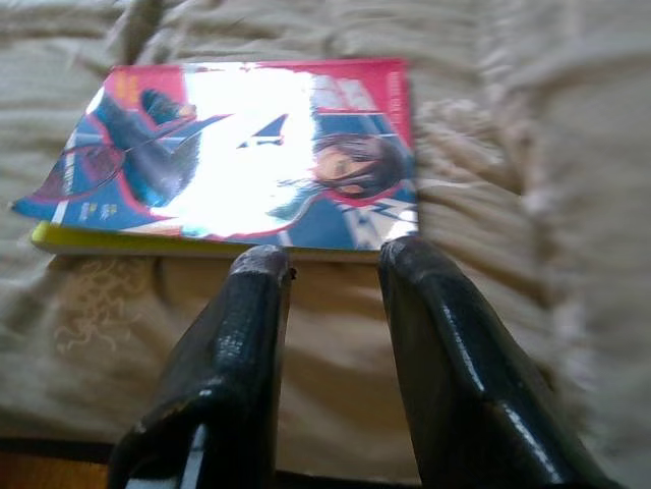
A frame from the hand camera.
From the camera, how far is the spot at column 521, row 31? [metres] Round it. roughly 0.22 metres
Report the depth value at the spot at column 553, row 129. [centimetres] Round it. roughly 18 centimetres
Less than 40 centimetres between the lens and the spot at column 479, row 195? yes
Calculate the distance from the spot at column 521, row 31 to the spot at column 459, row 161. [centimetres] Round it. roughly 8 centimetres
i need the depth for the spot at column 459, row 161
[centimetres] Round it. roughly 24 centimetres
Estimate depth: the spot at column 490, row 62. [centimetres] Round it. roughly 25 centimetres
